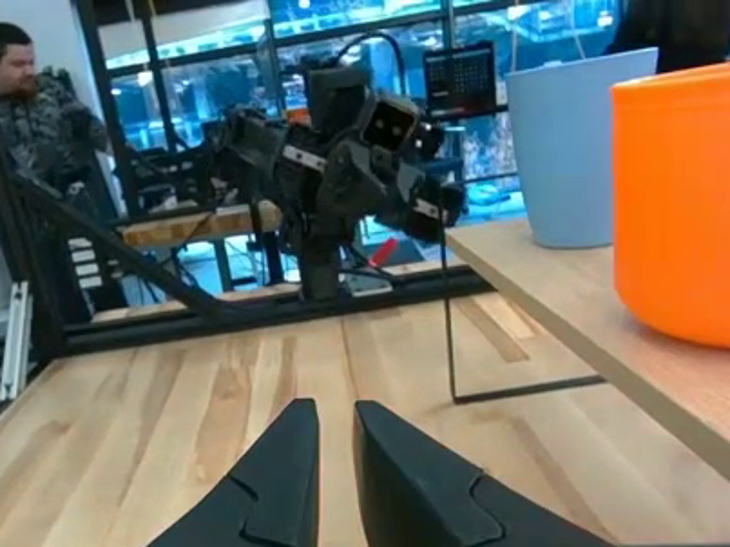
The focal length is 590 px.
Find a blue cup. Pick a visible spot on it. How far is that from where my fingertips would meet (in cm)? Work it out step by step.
Where the fingertips would meet: pixel (348, 426), depth ≈ 10.9 cm
Blue cup: pixel (558, 93), depth ≈ 30.9 cm
Ahead = object depth - fingertip depth = 30.9 - 10.9 = 20.0 cm
Right of the fingertips ≈ 13.0 cm
Down from the fingertips ≈ -14.1 cm
Distance = √(ahead² + right² + down²) = √(20.0² + 13.0² + (-14.1)²) = 27.7 cm
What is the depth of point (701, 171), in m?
0.18
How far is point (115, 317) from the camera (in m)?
0.90
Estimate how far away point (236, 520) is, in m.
0.06
